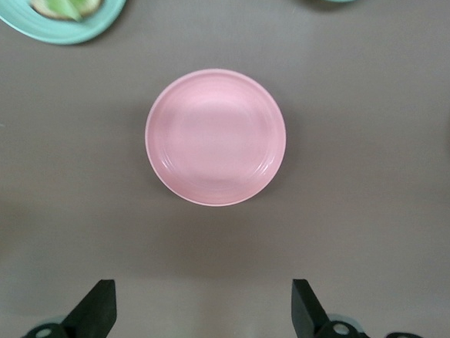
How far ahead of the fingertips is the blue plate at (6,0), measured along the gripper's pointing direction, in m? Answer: 0.232 meters.
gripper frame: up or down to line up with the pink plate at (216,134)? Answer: Up.
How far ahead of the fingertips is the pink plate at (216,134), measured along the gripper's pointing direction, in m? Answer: 0.285 meters.
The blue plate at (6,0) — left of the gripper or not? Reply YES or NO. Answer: YES.
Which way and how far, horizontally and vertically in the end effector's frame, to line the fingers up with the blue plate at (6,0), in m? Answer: Left 0.263 meters / up 0.259 meters.
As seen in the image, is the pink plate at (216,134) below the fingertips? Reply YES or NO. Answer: NO.
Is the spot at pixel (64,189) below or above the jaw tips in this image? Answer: Above.
